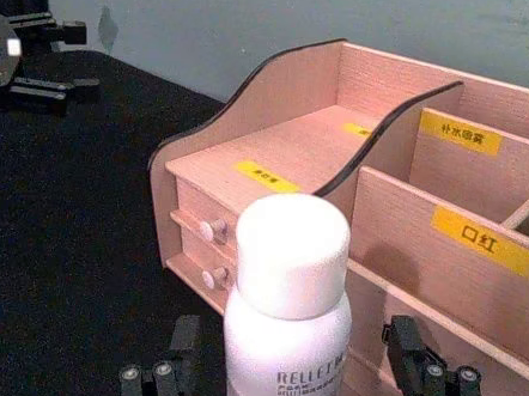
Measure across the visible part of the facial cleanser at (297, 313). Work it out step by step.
Physical size ≈ 4.2 cm
Edge pixels: (224, 315), (351, 313)
Size in the image = sqrt((351 - 224)^2 + (315 - 313)^2) = 127 px
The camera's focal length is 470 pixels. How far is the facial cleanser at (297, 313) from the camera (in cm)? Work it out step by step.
Depth = focal length * physical size / size in the image = 470 * 4.2 / 127 = 15.5 cm
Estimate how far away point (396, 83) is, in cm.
35.7
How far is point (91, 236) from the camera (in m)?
0.37
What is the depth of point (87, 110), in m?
0.59
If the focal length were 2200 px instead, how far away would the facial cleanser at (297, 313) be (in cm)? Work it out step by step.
Depth = focal length * physical size / size in the image = 2200 * 4.2 / 127 = 72.8 cm
